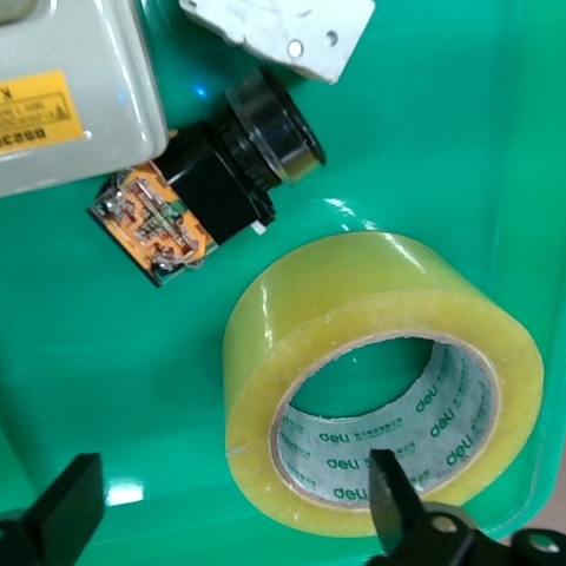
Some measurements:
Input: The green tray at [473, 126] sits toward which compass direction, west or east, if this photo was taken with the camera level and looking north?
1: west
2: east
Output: 2
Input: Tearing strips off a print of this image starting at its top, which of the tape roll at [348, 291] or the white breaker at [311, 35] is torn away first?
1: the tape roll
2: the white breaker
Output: 2
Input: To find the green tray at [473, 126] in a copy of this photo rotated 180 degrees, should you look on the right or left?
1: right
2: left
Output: 2
